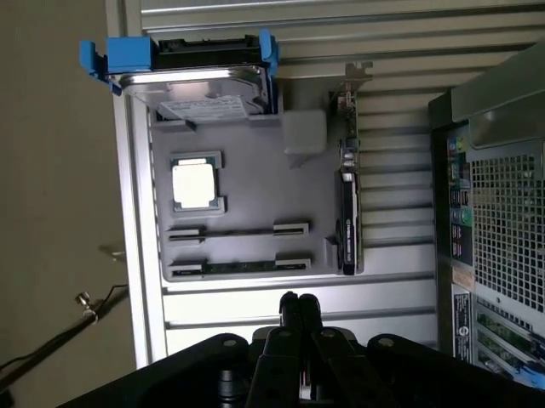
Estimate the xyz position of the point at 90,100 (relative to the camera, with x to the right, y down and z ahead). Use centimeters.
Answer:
(-65.6, -38.8, 120.2)

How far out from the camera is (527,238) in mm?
239

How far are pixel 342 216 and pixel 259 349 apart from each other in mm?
194

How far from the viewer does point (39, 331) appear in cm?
124.7

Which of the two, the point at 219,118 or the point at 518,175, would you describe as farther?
the point at 219,118

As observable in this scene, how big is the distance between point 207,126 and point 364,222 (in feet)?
0.64

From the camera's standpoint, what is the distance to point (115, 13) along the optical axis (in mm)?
352

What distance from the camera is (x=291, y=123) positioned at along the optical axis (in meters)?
0.21

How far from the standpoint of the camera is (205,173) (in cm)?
33.9

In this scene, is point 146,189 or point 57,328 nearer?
point 146,189

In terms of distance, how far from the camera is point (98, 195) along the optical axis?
3.982 ft

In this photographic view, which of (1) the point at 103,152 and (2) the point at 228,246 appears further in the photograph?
(1) the point at 103,152

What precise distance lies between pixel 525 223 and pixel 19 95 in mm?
1528

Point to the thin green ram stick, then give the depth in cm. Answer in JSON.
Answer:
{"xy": [238, 268], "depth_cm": 34.9}

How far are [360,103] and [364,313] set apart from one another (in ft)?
0.75

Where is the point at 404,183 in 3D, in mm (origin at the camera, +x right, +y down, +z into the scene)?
(142, -26, 359)

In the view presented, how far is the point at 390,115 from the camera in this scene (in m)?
0.35

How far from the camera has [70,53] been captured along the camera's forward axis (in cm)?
119.5
